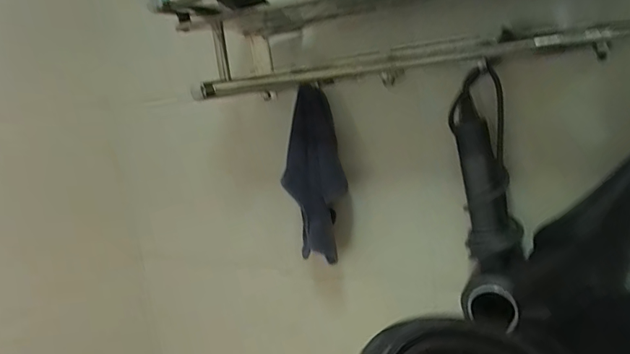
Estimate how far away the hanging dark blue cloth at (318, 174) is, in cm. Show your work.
Endpoints: (298, 87), (337, 260)
Physical span ≈ 23.8 cm
Apparent span = √((337 − 298)² + (260 − 87)²) = 177 px
Focal length ≈ 470 px
Distance from the camera = focal length × physical span / apparent span = 470 × 23.8 / 177 = 63.2 cm
